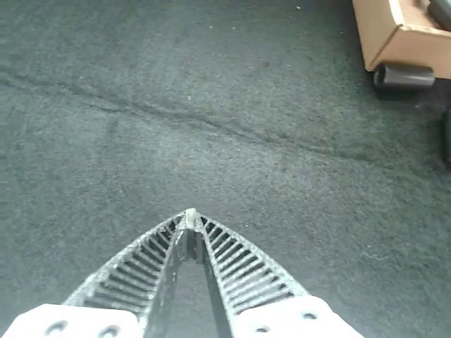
Query: For a two-finger grasp, how wide is the loose black sleeve?
Result: About 17 millimetres
Query: How far does the camera sit from the loose black sleeve?
Result: About 209 millimetres
